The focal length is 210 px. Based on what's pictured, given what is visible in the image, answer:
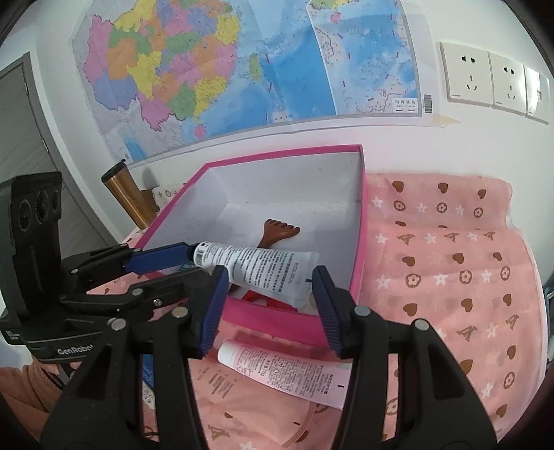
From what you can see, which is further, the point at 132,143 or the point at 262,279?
the point at 132,143

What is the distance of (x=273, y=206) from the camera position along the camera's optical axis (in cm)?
40.1

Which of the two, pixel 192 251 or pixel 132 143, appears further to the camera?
pixel 132 143

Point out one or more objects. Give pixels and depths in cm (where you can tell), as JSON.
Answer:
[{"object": "box", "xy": [360, 242], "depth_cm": 15.7}, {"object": "copper flask", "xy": [127, 193], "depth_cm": 47.5}, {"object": "pink patterned cloth", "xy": [450, 260]}]

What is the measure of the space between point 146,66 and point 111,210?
3.517ft

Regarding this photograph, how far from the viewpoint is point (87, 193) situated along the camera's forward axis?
105.1cm

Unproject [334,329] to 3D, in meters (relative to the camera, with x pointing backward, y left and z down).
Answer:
(-0.072, -0.026, 0.044)

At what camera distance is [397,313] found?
18.8cm

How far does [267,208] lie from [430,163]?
0.303 metres

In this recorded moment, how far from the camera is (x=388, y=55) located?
18.5 cm

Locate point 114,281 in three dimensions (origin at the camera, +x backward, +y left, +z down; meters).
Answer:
(-0.386, 0.358, 0.150)

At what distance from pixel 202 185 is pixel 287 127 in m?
0.190

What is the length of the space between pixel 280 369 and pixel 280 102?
0.354 metres

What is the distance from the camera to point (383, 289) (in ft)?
0.711

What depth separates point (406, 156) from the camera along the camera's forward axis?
0.270m

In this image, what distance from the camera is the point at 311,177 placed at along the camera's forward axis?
33.7 cm

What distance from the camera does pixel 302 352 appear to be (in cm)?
19.8

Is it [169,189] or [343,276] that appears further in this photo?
[169,189]
